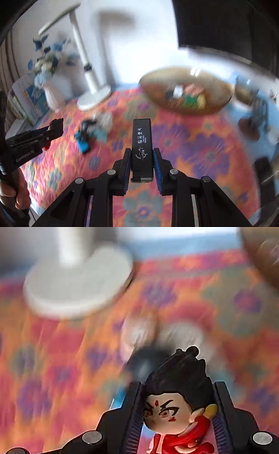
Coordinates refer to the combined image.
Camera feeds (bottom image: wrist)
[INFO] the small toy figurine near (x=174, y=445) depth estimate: 12 cm
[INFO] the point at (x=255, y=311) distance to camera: 30 cm
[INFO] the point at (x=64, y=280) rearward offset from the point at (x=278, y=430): 14 cm
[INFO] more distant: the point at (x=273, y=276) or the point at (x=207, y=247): the point at (x=207, y=247)
